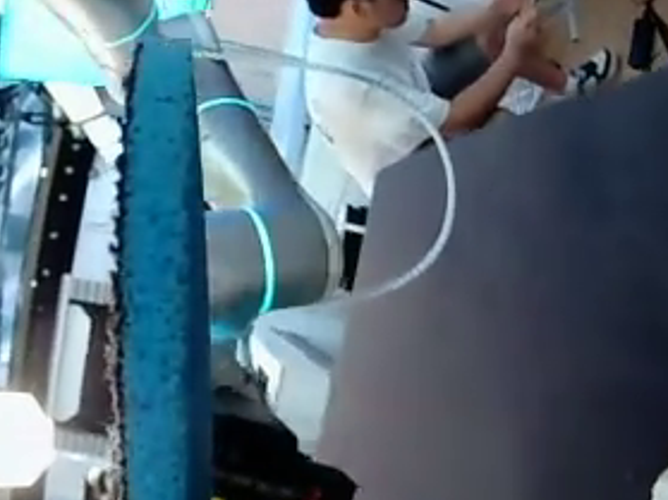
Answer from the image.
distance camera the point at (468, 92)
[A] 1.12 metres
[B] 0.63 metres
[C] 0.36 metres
A
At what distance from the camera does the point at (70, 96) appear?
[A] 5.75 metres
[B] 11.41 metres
A
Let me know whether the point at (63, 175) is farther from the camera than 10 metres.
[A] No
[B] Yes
A
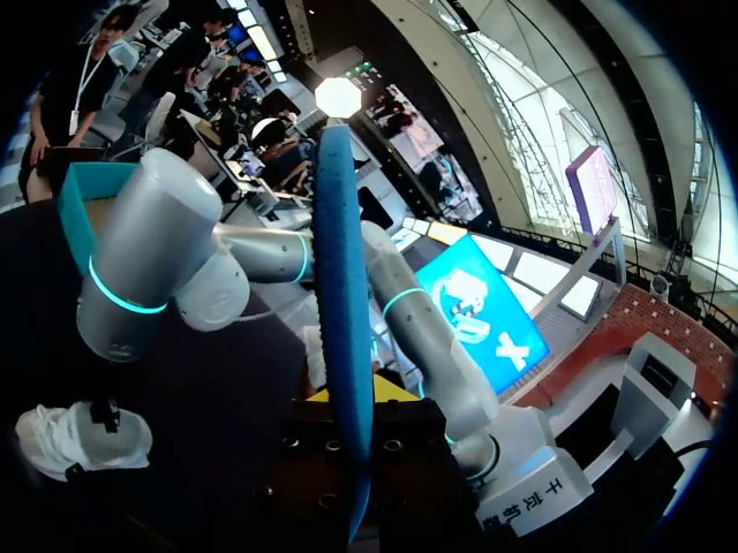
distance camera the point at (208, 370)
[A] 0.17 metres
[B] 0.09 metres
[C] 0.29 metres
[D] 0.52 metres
D
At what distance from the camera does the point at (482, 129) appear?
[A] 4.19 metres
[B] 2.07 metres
A
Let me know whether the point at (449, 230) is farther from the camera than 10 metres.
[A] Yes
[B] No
B
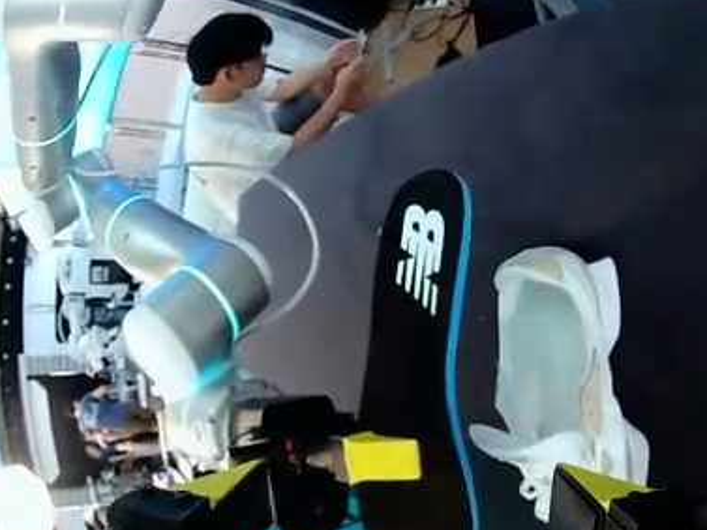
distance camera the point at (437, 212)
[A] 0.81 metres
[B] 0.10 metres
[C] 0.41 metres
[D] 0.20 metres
D
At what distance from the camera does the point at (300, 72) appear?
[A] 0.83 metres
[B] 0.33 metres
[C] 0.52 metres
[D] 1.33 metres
D
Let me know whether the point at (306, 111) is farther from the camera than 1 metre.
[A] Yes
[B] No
A
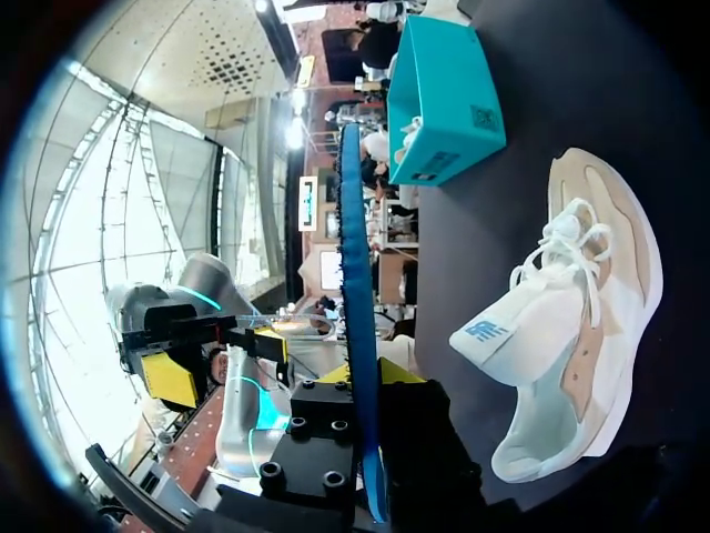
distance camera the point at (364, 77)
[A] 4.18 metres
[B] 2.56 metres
A
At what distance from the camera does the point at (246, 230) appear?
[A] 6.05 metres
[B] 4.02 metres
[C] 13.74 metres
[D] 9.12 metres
A
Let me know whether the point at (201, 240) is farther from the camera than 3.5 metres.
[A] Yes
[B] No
A
